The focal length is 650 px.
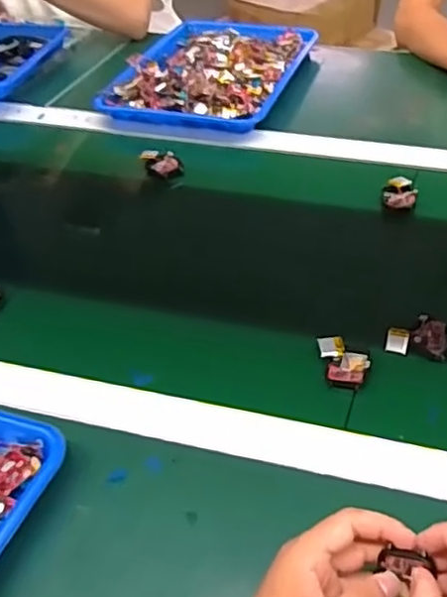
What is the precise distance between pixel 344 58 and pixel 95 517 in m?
0.783

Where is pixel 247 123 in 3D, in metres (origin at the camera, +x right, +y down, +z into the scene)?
(0.035, -0.227, 0.837)

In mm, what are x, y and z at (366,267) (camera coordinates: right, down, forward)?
(299, -65, 1305)

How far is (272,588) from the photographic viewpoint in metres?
0.373

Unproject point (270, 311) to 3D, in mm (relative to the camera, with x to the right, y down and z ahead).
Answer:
(102, 27, 1340)

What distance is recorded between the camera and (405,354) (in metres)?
0.562

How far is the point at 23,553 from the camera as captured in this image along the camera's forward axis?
0.489 meters

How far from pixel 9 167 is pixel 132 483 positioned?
87.3 centimetres

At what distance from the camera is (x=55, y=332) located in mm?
659

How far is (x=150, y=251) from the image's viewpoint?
4.271 feet

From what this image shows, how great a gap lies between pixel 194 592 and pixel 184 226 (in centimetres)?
90.1

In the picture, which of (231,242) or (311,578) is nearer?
(311,578)

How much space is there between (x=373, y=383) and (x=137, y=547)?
0.223 m

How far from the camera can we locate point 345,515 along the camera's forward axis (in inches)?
15.37

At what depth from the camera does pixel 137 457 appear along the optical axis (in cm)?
52.7

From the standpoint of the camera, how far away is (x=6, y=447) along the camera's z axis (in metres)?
0.538

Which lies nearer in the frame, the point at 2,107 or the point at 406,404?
the point at 406,404

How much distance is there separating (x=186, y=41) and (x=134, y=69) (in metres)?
0.137

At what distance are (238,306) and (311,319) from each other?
15.5 centimetres

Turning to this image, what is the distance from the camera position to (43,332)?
65.8 centimetres

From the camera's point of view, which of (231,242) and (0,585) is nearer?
(0,585)

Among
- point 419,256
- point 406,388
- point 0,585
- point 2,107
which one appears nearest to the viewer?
point 0,585

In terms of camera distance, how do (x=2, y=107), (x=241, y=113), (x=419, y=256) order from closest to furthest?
(x=241, y=113), (x=2, y=107), (x=419, y=256)
